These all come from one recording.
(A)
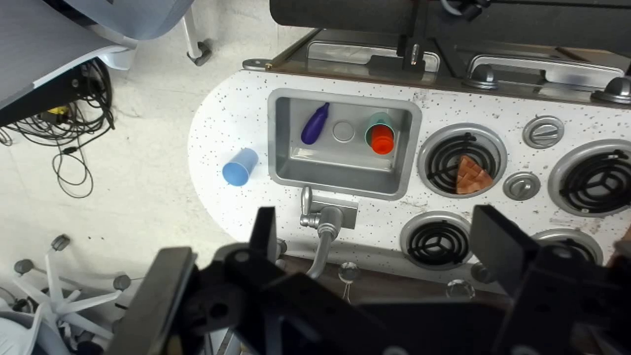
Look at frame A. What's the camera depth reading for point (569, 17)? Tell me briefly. Point (569, 17) sits about 530 mm away.
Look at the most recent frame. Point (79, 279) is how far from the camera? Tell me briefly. Close to 2144 mm.
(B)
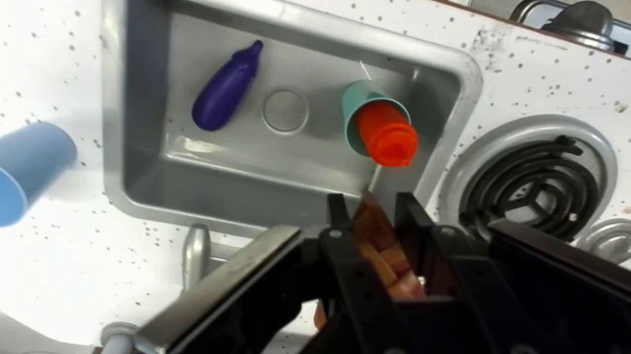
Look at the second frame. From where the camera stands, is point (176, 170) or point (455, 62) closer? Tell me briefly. The nearer one is point (455, 62).
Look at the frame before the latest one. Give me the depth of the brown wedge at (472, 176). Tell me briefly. It's about 583 mm away.
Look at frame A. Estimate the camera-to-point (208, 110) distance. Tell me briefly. Somewhere near 656 mm.
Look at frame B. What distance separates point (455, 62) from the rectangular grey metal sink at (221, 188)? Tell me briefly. Looks like 217 mm.
